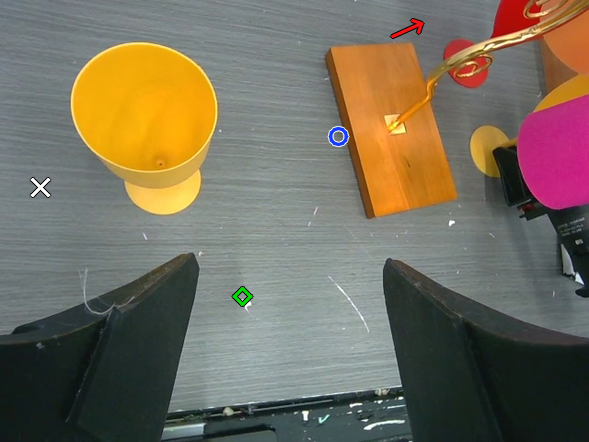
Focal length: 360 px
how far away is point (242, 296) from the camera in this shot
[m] roughly 0.375 metres
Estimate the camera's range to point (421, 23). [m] roughly 0.502 metres
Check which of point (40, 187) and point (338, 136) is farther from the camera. point (338, 136)
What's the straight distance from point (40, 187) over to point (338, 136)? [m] roughly 0.318 metres
